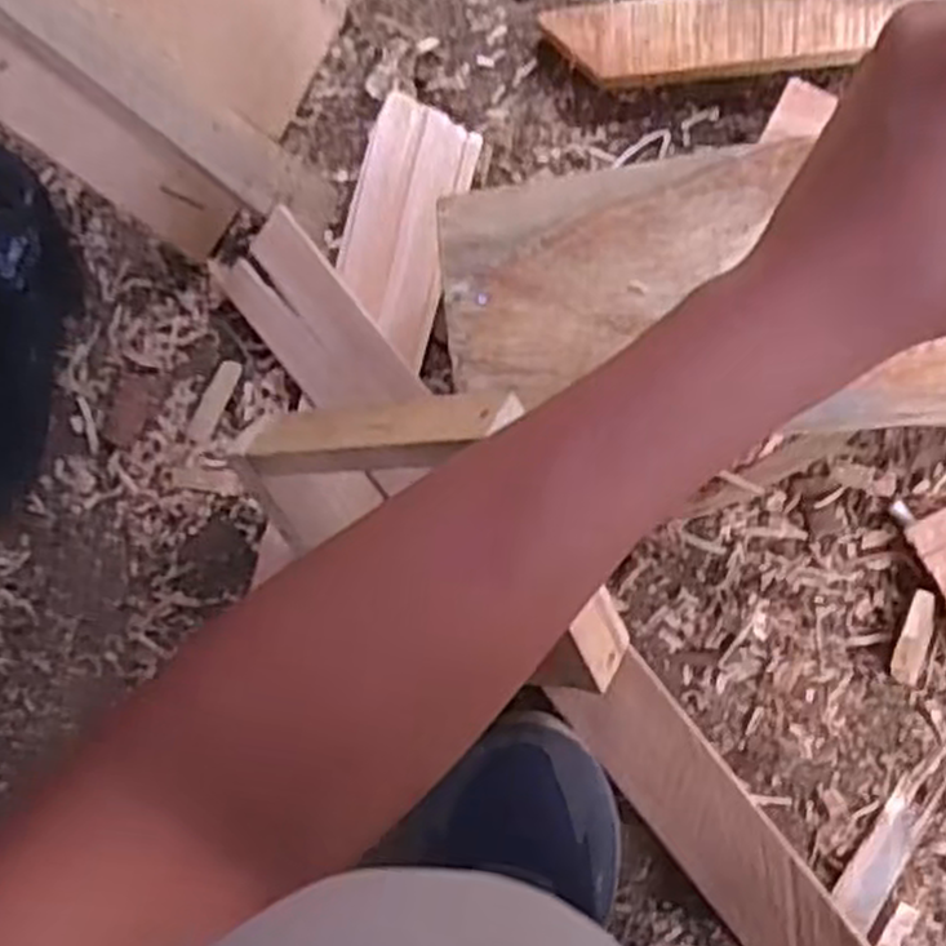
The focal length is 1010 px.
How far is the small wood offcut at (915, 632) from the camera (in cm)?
53.0
